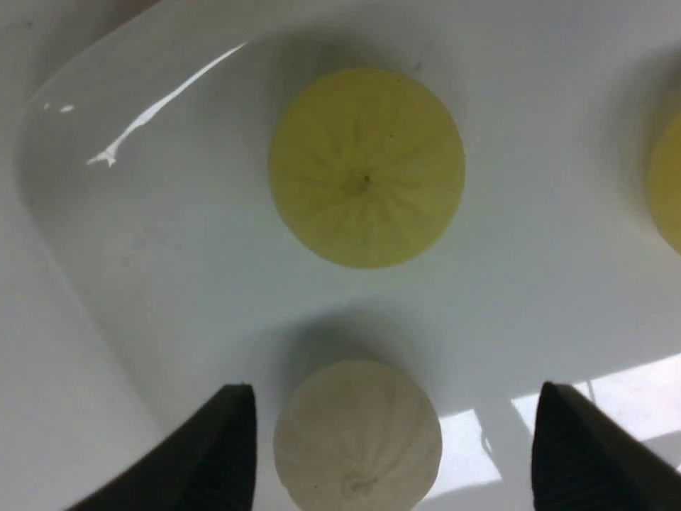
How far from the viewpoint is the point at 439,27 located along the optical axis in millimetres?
194

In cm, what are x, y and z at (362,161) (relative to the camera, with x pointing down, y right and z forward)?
(-2.4, 0.5, 16.1)

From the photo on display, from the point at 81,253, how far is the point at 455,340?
0.125 metres

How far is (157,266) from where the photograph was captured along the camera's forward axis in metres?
0.209

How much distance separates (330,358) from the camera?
0.216 m

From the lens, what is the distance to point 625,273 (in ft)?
0.692

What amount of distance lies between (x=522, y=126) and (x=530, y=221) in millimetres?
30

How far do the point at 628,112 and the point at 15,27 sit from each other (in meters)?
0.188

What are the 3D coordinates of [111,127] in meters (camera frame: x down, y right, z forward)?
(-0.039, -0.069, 0.199)

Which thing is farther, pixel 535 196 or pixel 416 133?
pixel 535 196

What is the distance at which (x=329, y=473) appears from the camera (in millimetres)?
185

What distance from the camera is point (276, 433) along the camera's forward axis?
198 mm

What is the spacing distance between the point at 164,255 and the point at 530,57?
0.130 metres

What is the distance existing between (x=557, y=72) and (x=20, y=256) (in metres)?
0.178

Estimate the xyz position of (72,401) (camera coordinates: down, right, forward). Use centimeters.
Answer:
(4.9, -9.0, 21.9)

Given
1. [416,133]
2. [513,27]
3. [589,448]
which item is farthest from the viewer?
[513,27]

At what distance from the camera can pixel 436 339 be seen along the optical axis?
215 mm

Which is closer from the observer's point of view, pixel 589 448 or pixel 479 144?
pixel 589 448

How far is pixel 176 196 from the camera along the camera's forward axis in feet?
0.670

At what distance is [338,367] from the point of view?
210 millimetres

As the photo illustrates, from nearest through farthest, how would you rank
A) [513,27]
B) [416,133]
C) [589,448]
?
[589,448] → [416,133] → [513,27]
